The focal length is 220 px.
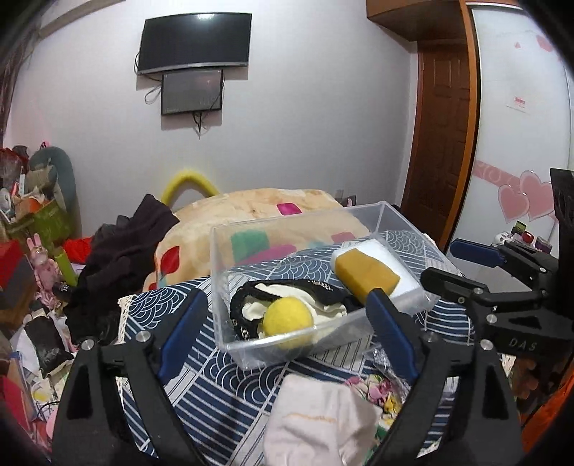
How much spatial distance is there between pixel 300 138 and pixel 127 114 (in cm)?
127.0

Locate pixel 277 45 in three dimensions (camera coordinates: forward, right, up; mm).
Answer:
(1148, -68, 1315)

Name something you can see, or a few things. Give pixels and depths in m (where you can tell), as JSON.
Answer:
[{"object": "white foam block", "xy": [405, 283], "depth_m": 0.238}, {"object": "yellow ball", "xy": [287, 317], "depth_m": 0.181}, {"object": "clear plastic box", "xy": [222, 272]}, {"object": "white sock", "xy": [319, 423]}, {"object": "mustard sponge", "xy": [366, 274], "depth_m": 0.213}, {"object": "blue-and-white patterned cloth", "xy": [201, 373], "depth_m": 0.177}]

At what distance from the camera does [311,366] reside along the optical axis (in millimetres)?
193

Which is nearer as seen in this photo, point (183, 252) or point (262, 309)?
point (262, 309)

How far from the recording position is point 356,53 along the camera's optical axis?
4.439 feet

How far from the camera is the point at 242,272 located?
0.30 m

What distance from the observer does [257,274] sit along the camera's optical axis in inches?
11.59

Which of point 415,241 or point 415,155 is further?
point 415,155

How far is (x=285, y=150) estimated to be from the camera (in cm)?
157.7

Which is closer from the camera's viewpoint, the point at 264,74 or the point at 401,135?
the point at 264,74

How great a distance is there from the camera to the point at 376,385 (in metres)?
0.15

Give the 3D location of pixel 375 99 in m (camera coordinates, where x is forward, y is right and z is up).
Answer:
(1.635, 0.802, 1.201)

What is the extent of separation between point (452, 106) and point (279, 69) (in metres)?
1.56

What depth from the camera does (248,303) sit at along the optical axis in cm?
22.4

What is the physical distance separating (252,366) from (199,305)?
0.12 m

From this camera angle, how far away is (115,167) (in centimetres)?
111.2

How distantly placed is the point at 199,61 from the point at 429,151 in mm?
2113
